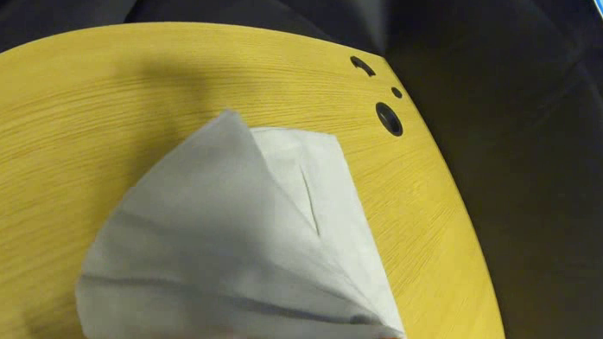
(1) Between the spot at <131, 64> and the trousers seen at <226, 251>, how far is it? Answer in a sentence.
Solution: It's about 165mm.
(2) Please compare the spot at <127, 54> and the trousers seen at <226, 251> and say which is nearer to the camera. Answer in a sentence.
Solution: The trousers seen at <226, 251> are closest.
(3) Find the depth of the spot at <561, 266>. Tell me briefly.
Solution: About 263mm from the camera.
(4) Please identify which of the spot at <235, 204> and the spot at <303, 73> is nearest the camera. Answer in a sentence.
Solution: That would be the spot at <235, 204>.
(5) Say which is nearer to the lens: the spot at <549, 278> or the spot at <131, 64>. Answer in a sentence.
Solution: The spot at <131, 64> is closer to the camera.
(6) What distance separates the spot at <127, 54> from the spot at <561, 266>? Tell me briefly.
Solution: Estimated: 606mm.
(7) Give an estimate of the distance between the spot at <303, 73> and the spot at <235, 204>. Tell me briefly.
Solution: 194mm
(8) Report the depth value at the spot at <398, 234>. Tell me briefly.
Solution: 262mm or so.
